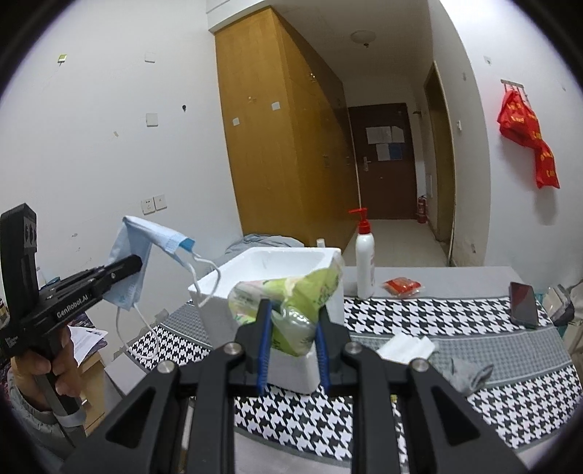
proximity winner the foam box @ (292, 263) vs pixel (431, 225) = the foam box @ (292, 263)
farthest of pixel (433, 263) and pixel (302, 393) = pixel (433, 263)
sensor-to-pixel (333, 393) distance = 2.5 inches
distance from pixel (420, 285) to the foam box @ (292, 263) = 11.9 inches
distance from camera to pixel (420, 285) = 17.5 inches
